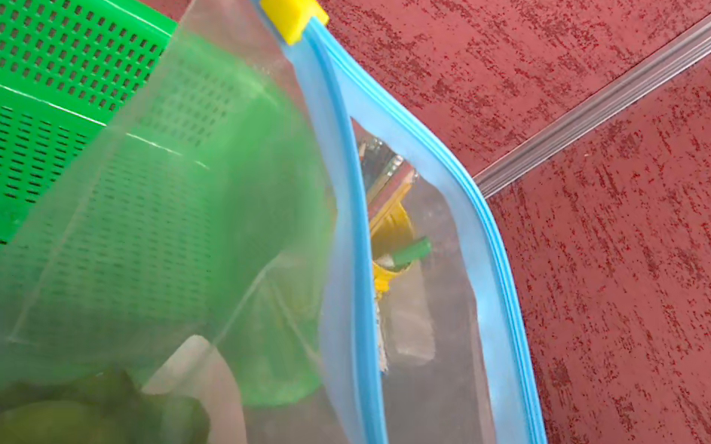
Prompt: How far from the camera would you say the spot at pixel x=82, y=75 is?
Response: 40.4 cm

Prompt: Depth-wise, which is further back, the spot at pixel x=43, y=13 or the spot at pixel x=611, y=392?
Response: the spot at pixel x=611, y=392

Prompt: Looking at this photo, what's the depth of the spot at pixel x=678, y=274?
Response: 65.9 cm

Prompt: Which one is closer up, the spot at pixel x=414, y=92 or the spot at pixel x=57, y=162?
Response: the spot at pixel x=57, y=162

